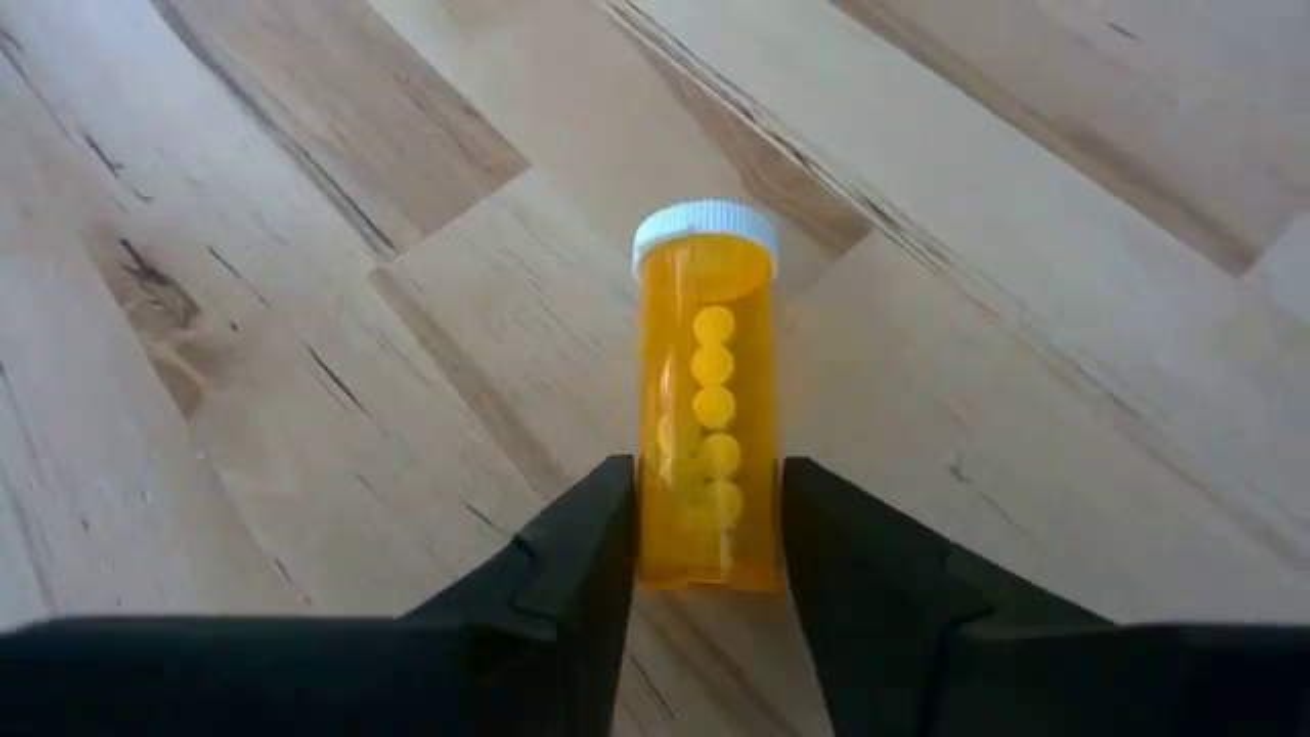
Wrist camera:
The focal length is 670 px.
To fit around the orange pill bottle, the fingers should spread 0.021 m.
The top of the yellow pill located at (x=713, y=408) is 0.025 m above the table.
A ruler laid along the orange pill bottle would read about 0.060 m.
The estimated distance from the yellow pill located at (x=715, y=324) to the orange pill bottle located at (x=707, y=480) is 0.024 m.
